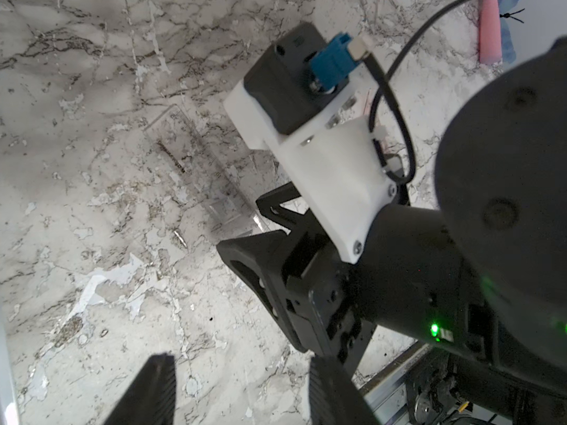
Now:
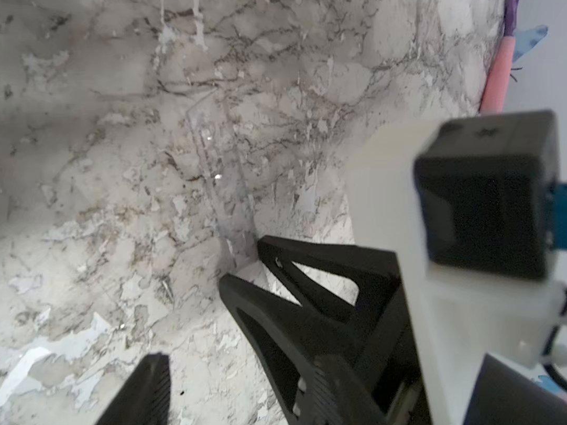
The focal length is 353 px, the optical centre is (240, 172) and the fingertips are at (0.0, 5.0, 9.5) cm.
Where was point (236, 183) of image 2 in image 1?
[216, 158]
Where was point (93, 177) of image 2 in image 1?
[111, 165]
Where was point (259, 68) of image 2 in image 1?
[215, 75]
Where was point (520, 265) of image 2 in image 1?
[311, 109]
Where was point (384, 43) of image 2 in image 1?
[330, 30]
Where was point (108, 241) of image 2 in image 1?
[130, 205]
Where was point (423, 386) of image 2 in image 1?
[322, 234]
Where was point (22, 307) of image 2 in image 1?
[84, 247]
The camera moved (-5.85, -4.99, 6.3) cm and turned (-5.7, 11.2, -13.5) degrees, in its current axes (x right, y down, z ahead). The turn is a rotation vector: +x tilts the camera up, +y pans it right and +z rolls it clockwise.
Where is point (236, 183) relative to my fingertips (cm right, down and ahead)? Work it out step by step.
Match in image 1: (216, 158)
Lens distortion: small
Without the rotation = (216, 158) rotated by (5.7, -11.2, 13.5) degrees = (153, 108)
Shift in x = 153 - 236 = -83 px
Pixels from centre = 153 - 240 = -87 px
Depth = (focal length * move right - pixels from centre * move ahead) / shift = (353 * (-5.85) - (-87) * 6.3) / (-83) = (-2065.05 - (-548.1)) / (-83) = -1516.95 / (-83) = 18.3 cm
Right of the camera = (x - centre x) * depth / focal length = (236 - 240) * 18.3 / 353 = -0.2 cm
Down from the camera = (y - centre y) * depth / focal length = (183 - 172) * 18.3 / 353 = 0.6 cm
Offset = (right, down, depth) - fingertips = (-0.2, 0.6, 18.3) - (0.0, 5.0, 9.5) = (-0.2, -4.4, 8.8) cm
Would closing now pinch that exact spot? no
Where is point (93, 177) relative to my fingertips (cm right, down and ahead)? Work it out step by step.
Match in image 1: (111, 165)
Lens distortion: small
Without the rotation = (111, 165) rotated by (5.7, -11.2, 13.5) degrees = (34, 85)
Shift in y = 85 - 177 = -92 px
Pixels from centre = 85 - 172 = -87 px
Depth = (focal length * move down - pixels from centre * move ahead) / shift = (353 * (-4.99) - (-87) * 6.3) / (-92) = (-1761.47 - (-548.1)) / (-92) = -1213.37 / (-92) = 13.2 cm
Right of the camera = (x - centre x) * depth / focal length = (93 - 240) * 13.2 / 353 = -5.5 cm
Down from the camera = (y - centre y) * depth / focal length = (177 - 172) * 13.2 / 353 = 0.2 cm
Offset = (right, down, depth) - fingertips = (-5.5, 0.2, 13.2) - (0.0, 5.0, 9.5) = (-5.5, -4.8, 3.7) cm
Would closing now pinch that exact spot? no
